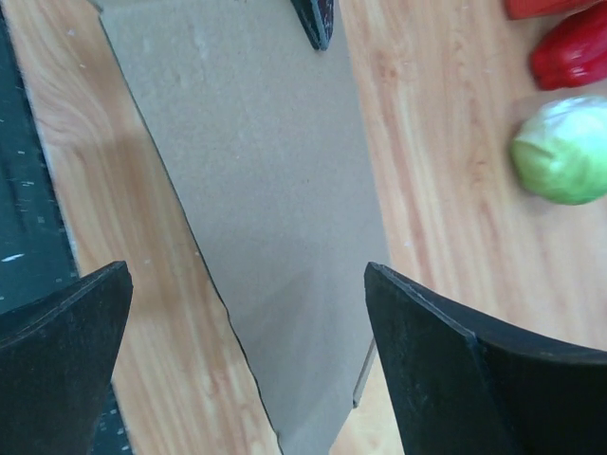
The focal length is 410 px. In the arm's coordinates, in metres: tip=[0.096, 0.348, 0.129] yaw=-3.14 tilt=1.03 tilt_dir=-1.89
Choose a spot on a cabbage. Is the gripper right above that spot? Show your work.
Cabbage: at (577, 142)
Going straight down, the gripper lands at: (233, 274)
Error right in the image ≈ 0.347 m
Error up in the image ≈ 0.104 m
Image right, in the arm's axes = (cos(yaw), sin(yaw)) = (cos(-3.14), sin(-3.14)) = (-1.000, -0.002)
Image up, in the arm's axes = (-sin(yaw), cos(yaw)) = (0.002, -1.000)
Move = error right × image right + error up × image up = 0.347 × (-1.000, -0.002) + 0.104 × (0.002, -1.000) = (-0.347, -0.105) m
Goal = tip + move = (0.096, 0.348) + (-0.347, -0.105) = (-0.251, 0.243) m
Distance to move = √((-0.347)² + (-0.105)²) = 0.363 m
Lined up (within 0.02 m)? 0.363 ≥ 0.02, so no
